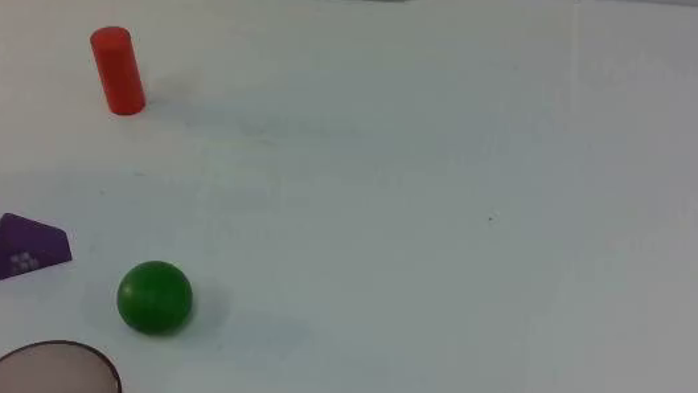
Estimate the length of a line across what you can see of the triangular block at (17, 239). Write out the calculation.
True size ≈ 4.0 cm
Opposite edges: (10, 213), (27, 273)
Size in the image = sqrt((27 - 10)^2 + (273 - 213)^2) = 62 px
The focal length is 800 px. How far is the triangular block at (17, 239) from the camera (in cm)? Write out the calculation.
Distance from the camera = focal length * true size / size in the image = 800 * 4.0 / 62 = 51.6 cm
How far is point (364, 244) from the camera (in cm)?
53.9
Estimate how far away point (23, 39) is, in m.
0.709
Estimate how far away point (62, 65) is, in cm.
68.2
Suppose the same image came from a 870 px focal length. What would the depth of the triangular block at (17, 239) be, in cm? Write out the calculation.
Distance from the camera = focal length * true size / size in the image = 870 * 4.0 / 62 = 56.1 cm
